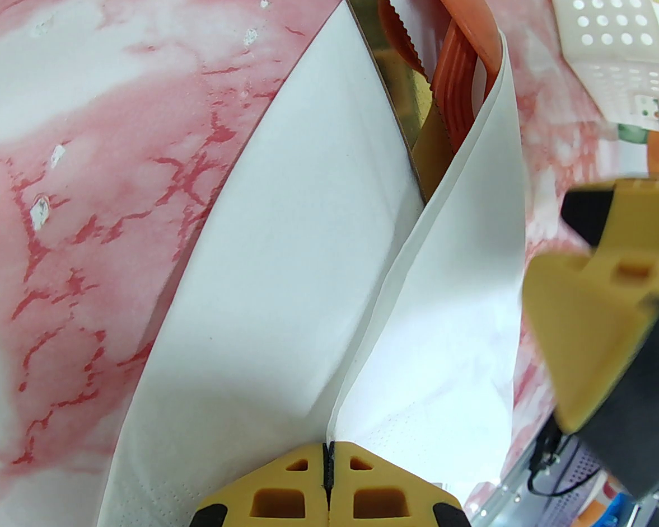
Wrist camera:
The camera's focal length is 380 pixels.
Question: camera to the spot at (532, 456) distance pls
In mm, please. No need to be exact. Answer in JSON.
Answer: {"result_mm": 279}

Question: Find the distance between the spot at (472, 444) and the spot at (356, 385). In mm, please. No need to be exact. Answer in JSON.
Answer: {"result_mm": 82}

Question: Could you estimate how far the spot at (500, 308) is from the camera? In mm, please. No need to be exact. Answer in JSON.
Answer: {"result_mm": 119}

